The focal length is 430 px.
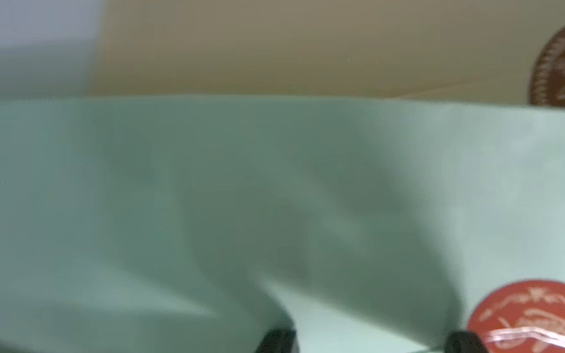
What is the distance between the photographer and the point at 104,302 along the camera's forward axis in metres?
0.107

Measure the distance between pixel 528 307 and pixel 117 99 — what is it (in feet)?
0.352

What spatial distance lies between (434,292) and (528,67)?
0.203ft

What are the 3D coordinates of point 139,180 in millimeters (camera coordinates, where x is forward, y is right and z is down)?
(93, -27, 0)

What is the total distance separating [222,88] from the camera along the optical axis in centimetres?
9.3

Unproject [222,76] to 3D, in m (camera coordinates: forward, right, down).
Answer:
(0.092, -0.012, -0.020)

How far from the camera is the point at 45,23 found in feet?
0.271

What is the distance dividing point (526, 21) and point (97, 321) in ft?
0.402

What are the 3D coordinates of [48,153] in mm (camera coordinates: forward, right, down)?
(89, -41, -5)

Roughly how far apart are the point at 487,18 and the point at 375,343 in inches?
3.23

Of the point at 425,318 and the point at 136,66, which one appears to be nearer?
the point at 136,66

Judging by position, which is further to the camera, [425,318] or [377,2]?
[425,318]

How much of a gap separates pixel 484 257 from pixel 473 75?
4.4cm

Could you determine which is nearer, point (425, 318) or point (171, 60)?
point (171, 60)

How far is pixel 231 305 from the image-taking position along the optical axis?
10.7 centimetres

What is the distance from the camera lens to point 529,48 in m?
0.103

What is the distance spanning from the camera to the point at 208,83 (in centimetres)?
9.2

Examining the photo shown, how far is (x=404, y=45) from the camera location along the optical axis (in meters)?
0.096

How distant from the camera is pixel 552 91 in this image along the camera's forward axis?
0.359 ft

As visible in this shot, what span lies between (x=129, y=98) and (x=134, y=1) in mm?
17

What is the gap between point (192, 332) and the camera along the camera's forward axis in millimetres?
109
